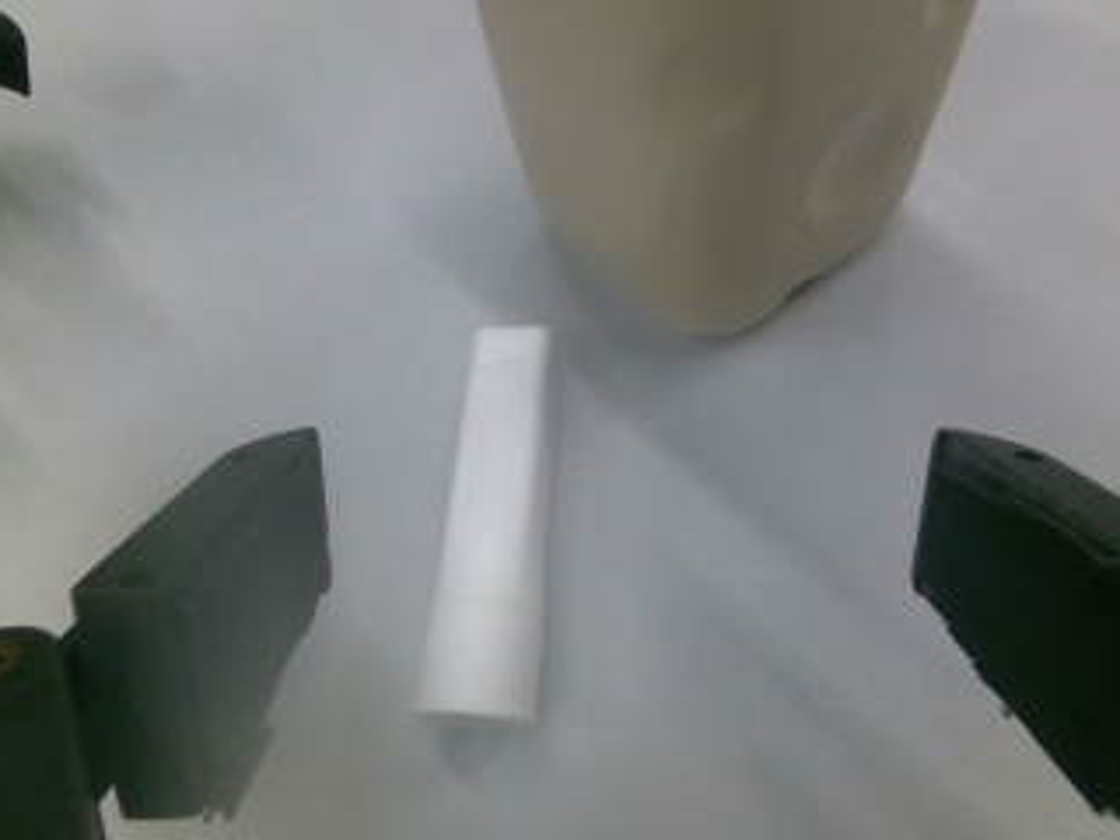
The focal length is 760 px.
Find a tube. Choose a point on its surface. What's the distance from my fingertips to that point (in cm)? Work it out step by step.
Where the fingertips would meet: pixel (612, 463), depth ≈ 11.2 cm
Tube: pixel (495, 526), depth ≈ 15.7 cm
Ahead = object depth - fingertip depth = 15.7 - 11.2 = 4.5 cm
Right of the fingertips ≈ -2.0 cm
Down from the fingertips ≈ 1.6 cm
Total distance = sqrt(ahead^2 + right^2 + down^2) = sqrt(4.5^2 + (-2.0)^2 + 1.6^2) = 5.2 cm
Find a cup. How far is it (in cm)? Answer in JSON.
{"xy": [722, 141], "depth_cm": 13.1}
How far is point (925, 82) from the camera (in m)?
0.147
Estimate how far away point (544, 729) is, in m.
0.158
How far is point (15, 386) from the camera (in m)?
0.226
